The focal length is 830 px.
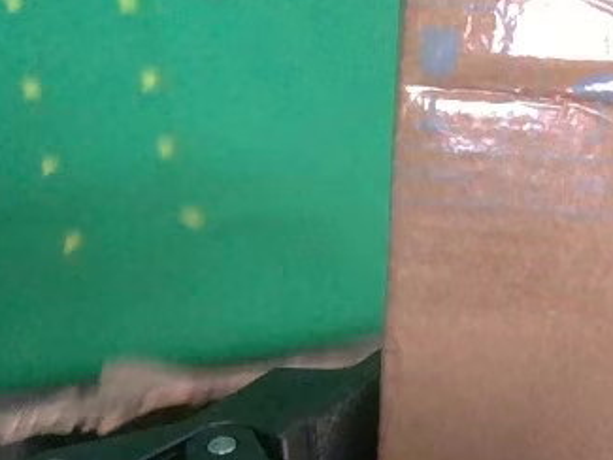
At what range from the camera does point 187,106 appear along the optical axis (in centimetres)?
57.4

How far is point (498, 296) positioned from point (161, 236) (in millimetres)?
456

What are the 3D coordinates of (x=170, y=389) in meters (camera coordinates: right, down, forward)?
(-0.078, 0.095, 0.510)

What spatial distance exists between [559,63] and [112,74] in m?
0.484

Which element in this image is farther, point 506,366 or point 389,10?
point 389,10

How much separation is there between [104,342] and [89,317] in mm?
18

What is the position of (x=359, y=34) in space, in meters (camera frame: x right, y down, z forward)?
(0.039, -0.135, 0.590)

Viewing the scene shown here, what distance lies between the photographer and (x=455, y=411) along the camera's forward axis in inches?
4.82

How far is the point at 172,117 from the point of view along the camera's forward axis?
0.572 m

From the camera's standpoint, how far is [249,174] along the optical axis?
571mm

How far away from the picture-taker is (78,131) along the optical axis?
0.567 metres

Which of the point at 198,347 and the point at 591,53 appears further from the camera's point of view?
the point at 198,347

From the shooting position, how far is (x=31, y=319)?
54.9 cm

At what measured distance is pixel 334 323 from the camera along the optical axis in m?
0.563

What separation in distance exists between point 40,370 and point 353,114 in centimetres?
25.9

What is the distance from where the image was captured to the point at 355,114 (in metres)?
0.582

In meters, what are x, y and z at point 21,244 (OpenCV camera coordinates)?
(-0.170, 0.011, 0.555)

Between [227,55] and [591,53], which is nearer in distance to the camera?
[591,53]

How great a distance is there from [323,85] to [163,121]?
0.352 feet

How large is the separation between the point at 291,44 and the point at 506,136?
18.83 inches

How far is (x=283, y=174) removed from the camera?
0.573 m
